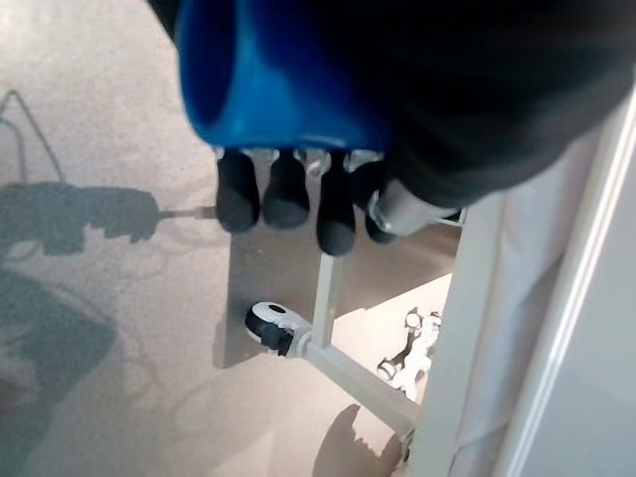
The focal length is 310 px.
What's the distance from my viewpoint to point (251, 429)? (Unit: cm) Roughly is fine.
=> 83 cm
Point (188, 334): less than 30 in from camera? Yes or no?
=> Yes
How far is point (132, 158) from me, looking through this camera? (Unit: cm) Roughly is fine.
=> 47 cm
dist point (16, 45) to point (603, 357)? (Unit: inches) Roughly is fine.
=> 24 in
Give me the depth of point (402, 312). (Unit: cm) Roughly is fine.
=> 125 cm
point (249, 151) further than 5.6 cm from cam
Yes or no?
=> Yes
